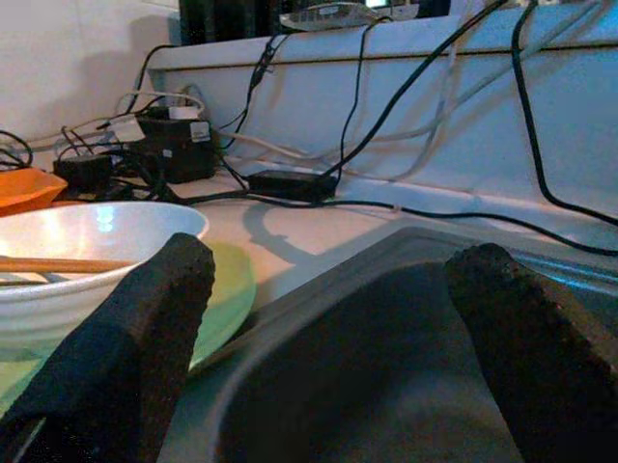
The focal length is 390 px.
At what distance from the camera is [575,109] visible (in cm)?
37.4

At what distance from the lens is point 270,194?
0.58m

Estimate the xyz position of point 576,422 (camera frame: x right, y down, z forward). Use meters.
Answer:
(0.045, 0.032, 0.063)

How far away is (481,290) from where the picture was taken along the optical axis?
0.287ft

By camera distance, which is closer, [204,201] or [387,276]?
[387,276]

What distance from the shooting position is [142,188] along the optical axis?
0.57m

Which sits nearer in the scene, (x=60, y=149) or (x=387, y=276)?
(x=387, y=276)

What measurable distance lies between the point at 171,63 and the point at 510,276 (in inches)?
31.96

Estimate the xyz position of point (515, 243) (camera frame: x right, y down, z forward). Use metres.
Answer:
(0.226, 0.018, 0.413)

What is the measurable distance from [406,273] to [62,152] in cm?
67.1

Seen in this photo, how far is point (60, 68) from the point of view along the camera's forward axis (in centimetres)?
69.9

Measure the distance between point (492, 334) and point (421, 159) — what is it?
0.44 meters

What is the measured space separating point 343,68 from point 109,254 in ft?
1.27

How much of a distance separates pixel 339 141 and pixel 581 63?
290 mm

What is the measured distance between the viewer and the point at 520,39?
370 mm

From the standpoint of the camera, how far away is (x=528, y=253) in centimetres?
38.7

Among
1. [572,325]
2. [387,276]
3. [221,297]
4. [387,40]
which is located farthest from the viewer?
[387,40]

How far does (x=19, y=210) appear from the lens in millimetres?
370

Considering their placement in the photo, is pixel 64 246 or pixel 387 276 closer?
pixel 64 246

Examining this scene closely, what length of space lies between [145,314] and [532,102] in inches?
17.43

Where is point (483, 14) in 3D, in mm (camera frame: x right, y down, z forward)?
(180, -214, 388)

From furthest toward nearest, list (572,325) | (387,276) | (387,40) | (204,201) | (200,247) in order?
(204,201) > (387,40) > (387,276) > (200,247) > (572,325)

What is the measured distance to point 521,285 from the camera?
7.6 cm
